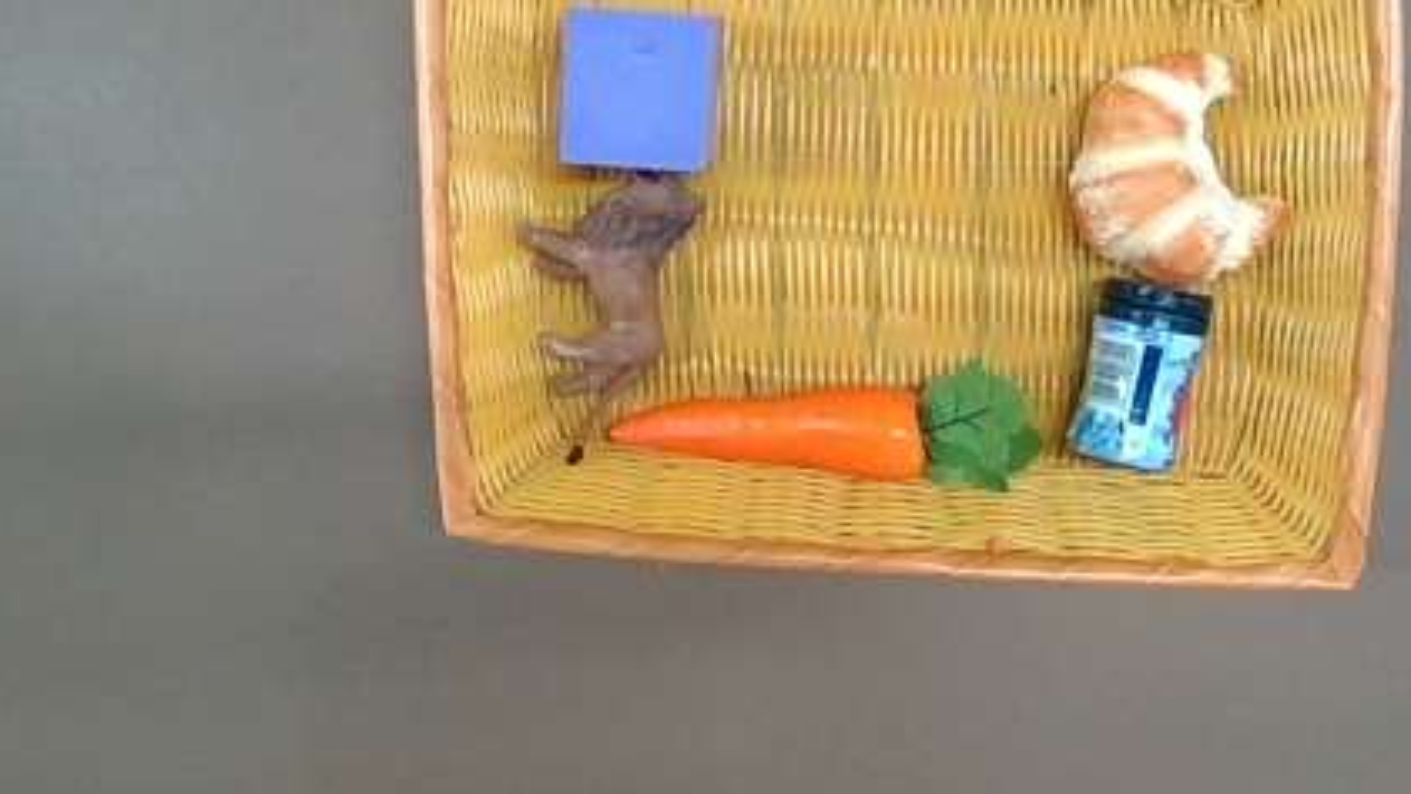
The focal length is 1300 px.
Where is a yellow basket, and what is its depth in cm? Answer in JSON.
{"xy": [926, 21], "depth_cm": 57.0}
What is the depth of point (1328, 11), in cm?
53.0
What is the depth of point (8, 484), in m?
0.623
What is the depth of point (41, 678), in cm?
63.7
